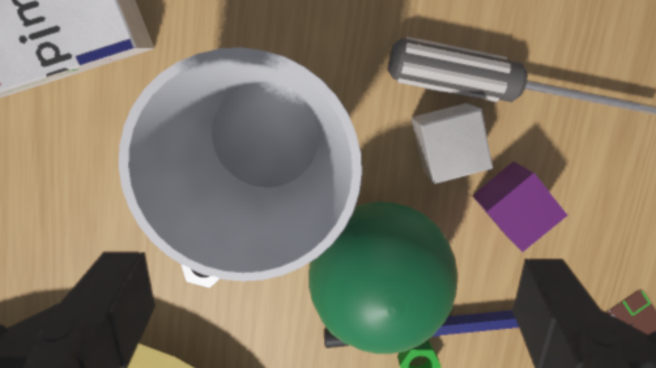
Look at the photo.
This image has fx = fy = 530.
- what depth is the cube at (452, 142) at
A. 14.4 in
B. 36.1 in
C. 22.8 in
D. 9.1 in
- D
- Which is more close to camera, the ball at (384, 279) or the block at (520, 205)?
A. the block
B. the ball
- B
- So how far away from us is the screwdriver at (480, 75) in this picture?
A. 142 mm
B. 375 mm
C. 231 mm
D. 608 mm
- C
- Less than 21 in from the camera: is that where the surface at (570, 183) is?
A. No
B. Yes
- B
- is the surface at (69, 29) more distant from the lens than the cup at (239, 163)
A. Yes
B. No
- B
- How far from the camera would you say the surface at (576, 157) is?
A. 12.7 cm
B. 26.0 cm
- B
